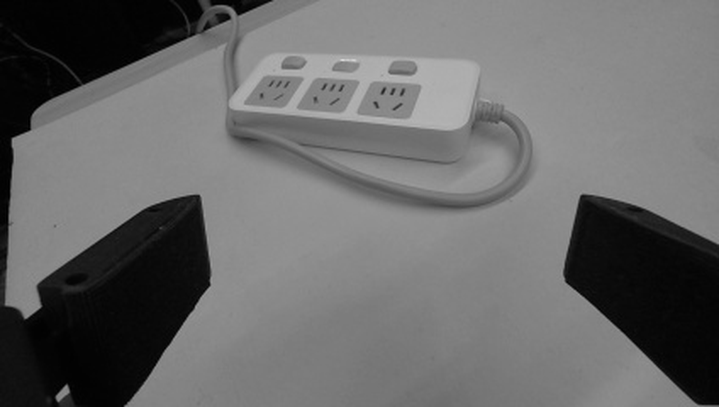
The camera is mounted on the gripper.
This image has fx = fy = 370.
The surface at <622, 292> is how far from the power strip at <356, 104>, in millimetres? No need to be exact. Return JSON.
{"estimate_mm": 184}
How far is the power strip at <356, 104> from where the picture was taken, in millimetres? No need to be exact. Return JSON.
{"estimate_mm": 233}
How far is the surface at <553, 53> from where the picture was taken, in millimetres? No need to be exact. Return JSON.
{"estimate_mm": 278}
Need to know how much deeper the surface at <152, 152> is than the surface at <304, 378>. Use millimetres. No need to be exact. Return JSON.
{"estimate_mm": 119}
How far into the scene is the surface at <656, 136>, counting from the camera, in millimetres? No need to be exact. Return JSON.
{"estimate_mm": 215}
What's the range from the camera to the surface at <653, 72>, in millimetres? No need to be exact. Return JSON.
{"estimate_mm": 248}
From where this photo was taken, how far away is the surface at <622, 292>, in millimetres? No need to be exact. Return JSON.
{"estimate_mm": 79}
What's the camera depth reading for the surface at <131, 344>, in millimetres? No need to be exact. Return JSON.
{"estimate_mm": 65}
